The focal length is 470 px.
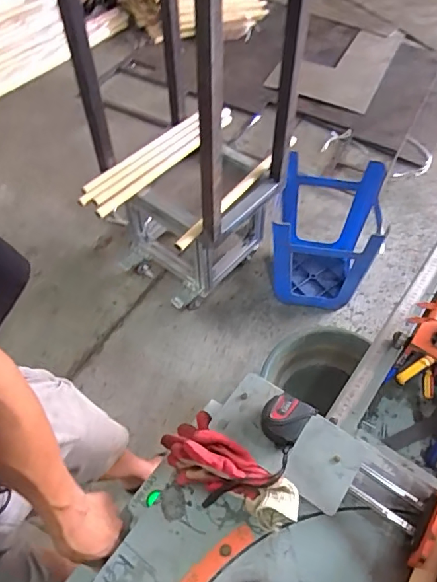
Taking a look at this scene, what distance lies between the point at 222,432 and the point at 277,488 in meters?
0.110

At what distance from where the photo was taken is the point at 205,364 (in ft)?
5.017

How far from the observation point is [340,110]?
2.302 m

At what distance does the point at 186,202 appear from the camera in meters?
1.543

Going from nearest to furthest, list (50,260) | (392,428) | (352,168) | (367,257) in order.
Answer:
(392,428), (367,257), (50,260), (352,168)

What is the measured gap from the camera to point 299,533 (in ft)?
2.015

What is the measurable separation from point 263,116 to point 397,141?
687 millimetres

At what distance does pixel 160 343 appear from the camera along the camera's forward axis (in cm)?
161.5

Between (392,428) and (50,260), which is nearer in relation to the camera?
(392,428)

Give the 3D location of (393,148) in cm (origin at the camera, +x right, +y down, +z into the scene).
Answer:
(83.8, -68.8, 218.3)

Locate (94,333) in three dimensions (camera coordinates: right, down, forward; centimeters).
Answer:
(-41.7, 14.4, 165.4)

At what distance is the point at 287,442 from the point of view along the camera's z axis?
0.617m

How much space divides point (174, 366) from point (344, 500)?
3.143 feet

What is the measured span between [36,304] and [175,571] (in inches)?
51.68

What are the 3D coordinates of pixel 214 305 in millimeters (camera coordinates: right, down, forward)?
(-11, 50, 1672)

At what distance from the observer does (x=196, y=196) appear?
1.540 metres

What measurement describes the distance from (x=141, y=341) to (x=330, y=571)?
1112 millimetres

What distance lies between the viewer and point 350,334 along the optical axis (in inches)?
56.61

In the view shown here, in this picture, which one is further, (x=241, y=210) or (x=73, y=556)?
(x=241, y=210)

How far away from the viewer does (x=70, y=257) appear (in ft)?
6.189

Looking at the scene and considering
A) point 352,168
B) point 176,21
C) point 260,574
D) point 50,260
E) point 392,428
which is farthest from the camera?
point 352,168

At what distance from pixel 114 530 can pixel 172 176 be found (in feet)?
3.716
